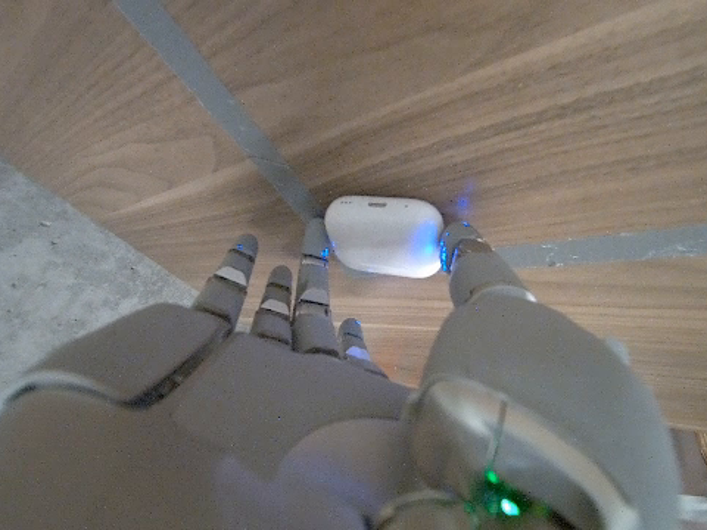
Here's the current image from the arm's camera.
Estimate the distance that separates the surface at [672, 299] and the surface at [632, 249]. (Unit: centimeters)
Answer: 3.9 cm or so.
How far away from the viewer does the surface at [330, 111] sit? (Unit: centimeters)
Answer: Looks like 12.6 cm.
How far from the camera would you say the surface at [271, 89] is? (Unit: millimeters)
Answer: 126 mm, roughly.
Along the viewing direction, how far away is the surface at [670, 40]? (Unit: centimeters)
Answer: About 8.3 cm from the camera.
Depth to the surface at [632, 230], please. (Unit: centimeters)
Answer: I'd estimate 12.6 cm.
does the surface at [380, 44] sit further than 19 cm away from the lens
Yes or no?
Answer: no
